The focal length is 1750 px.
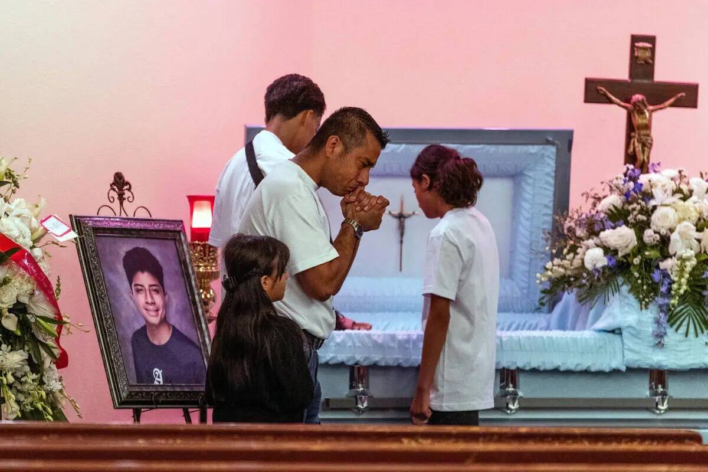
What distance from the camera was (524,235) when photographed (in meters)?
10.3

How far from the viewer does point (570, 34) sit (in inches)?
488

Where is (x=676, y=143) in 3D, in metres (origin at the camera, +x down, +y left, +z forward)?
(-0.68, -2.36, 12.80)

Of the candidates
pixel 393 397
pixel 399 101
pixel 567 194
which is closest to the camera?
pixel 393 397

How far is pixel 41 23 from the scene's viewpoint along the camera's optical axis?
24.7ft

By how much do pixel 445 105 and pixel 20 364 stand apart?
26.9 ft

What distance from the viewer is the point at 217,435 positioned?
40.1 inches

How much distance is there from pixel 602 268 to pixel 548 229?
210 cm

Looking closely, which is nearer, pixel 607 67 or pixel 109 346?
pixel 109 346

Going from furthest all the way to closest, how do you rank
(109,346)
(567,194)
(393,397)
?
(567,194) > (393,397) > (109,346)

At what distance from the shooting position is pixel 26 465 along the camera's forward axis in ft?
3.12

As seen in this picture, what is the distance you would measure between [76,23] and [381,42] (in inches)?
176

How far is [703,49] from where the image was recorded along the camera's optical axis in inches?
501

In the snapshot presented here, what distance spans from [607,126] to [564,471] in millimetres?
11719

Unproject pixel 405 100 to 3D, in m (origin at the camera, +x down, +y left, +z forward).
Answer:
(-0.95, -0.36, 12.19)

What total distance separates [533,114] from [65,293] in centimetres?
527

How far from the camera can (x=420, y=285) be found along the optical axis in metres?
10.6

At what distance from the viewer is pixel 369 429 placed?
3.34 feet

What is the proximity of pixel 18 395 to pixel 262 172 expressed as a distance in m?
1.95

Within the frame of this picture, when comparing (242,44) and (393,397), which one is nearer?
(393,397)

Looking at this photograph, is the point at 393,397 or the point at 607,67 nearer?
the point at 393,397

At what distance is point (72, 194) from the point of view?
7.94 meters

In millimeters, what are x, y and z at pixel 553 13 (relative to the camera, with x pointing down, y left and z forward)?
(-1575, -1412, 12383)
